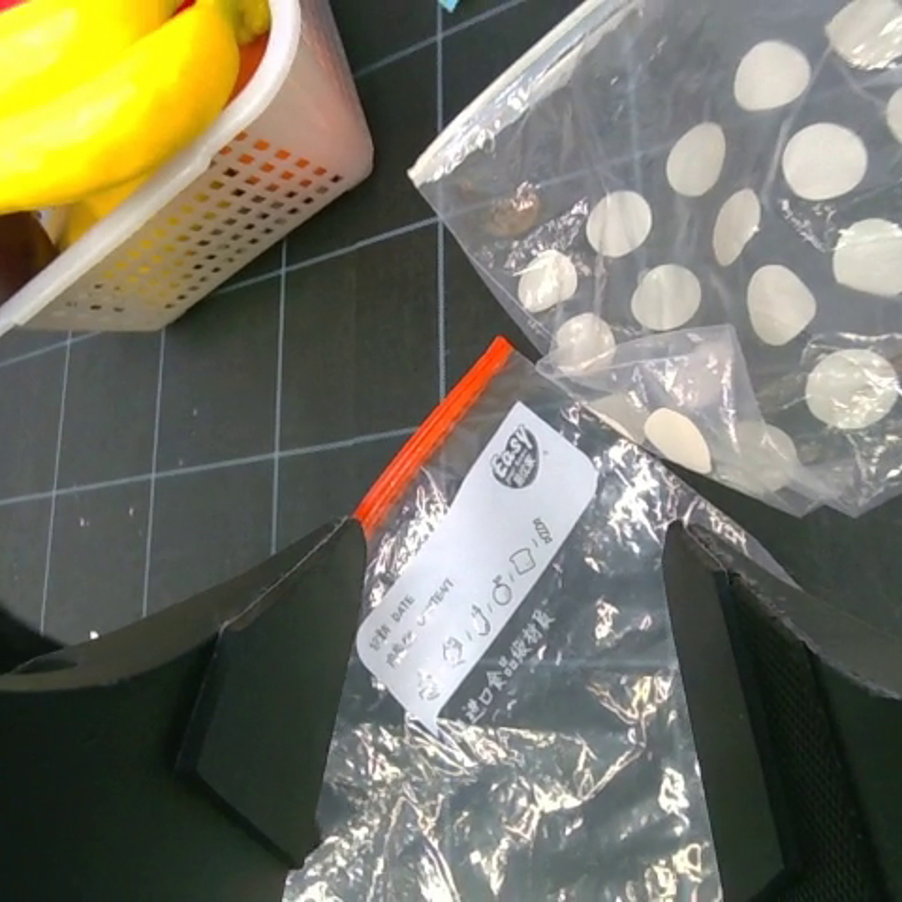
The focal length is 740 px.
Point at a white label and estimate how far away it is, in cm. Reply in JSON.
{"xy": [528, 489], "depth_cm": 32.0}
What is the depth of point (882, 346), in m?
0.25
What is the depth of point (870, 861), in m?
0.07
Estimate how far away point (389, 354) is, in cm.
37.3
